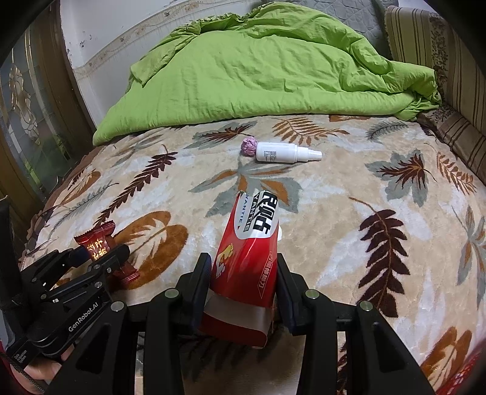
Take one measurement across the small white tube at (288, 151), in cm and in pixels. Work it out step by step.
Physical size ≈ 2.9 cm
Endpoints: (288, 163), (289, 143)
Apparent size = √((289 - 288)² + (163 - 143)²) = 20 px
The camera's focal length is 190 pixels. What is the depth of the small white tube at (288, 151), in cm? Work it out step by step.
Depth = focal length · physical size / apparent size = 190 · 2.9 / 20 = 27.6 cm
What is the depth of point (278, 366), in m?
0.094
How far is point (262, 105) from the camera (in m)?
0.402
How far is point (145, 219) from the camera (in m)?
0.231
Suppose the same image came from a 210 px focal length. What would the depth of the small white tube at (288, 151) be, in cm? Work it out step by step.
Depth = focal length · physical size / apparent size = 210 · 2.9 / 20 = 30.4 cm
